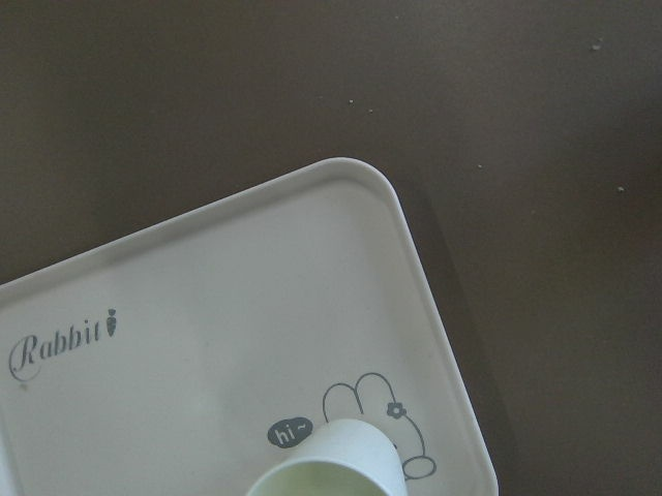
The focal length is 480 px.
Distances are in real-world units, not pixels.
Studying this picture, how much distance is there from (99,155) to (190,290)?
10.9 cm

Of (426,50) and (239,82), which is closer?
(426,50)

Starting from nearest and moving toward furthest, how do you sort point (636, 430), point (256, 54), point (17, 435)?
point (636, 430), point (256, 54), point (17, 435)

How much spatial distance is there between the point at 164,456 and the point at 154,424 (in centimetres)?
2.0

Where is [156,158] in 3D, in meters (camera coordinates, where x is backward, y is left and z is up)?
(-0.303, 0.111, 0.056)

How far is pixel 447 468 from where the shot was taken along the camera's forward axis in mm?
262

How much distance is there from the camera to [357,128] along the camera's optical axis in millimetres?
280

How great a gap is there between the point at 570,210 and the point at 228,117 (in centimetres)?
20.5

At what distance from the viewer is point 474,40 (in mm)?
269

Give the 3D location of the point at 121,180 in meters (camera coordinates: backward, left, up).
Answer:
(-0.307, 0.135, 0.043)

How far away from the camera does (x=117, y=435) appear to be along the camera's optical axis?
301 mm

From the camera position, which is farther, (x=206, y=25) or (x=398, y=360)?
(x=206, y=25)

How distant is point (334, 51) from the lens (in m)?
0.284

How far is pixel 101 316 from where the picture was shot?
30.5 cm

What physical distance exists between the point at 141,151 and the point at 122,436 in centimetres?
18.1

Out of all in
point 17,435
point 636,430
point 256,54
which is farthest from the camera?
point 17,435

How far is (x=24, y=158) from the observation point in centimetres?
32.2

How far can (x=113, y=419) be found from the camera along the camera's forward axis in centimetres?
30.1

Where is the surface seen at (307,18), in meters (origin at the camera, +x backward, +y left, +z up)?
(-0.288, 0.015, 0.138)

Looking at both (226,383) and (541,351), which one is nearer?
(541,351)

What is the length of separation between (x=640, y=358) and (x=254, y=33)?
0.284 meters

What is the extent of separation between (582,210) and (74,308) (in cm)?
31.1

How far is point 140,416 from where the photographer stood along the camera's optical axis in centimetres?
29.8
